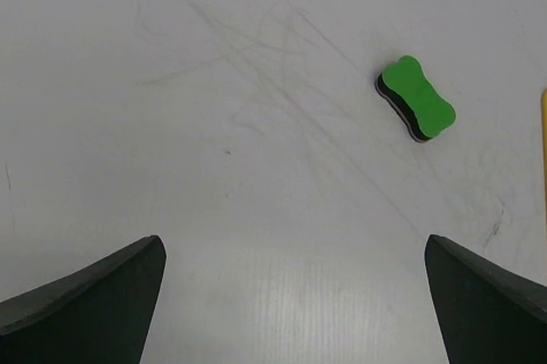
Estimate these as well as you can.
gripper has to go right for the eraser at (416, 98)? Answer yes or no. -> yes
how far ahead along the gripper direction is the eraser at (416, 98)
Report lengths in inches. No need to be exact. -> 9 in
